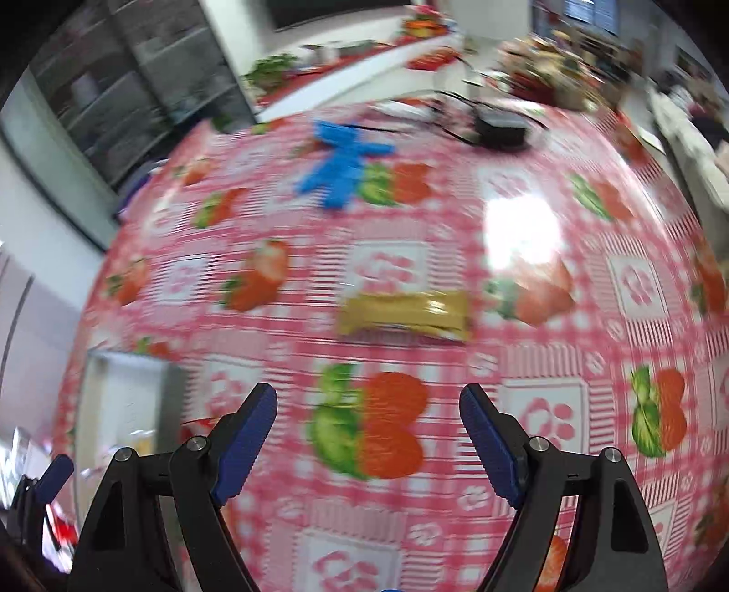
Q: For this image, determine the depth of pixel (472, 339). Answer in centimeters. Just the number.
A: 19.2
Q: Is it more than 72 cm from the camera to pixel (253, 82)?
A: yes
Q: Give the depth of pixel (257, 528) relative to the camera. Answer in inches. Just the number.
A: 6.1
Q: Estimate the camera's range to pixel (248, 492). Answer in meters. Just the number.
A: 0.169
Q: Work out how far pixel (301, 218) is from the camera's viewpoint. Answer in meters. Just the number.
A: 0.284
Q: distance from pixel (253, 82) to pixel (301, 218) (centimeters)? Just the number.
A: 180.8
